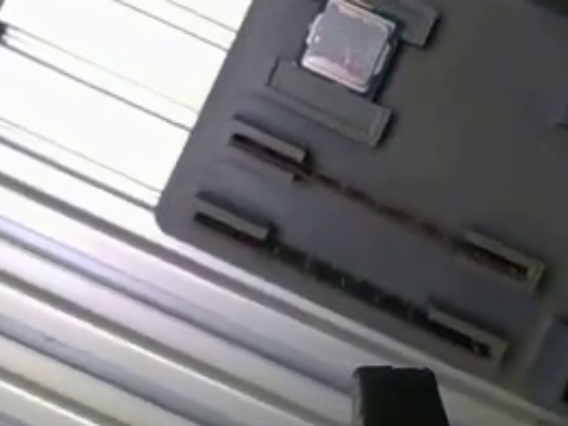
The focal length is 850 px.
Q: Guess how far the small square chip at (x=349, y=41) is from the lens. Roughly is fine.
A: approximately 36 cm
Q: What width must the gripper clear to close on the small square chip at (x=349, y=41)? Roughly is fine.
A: approximately 4 cm
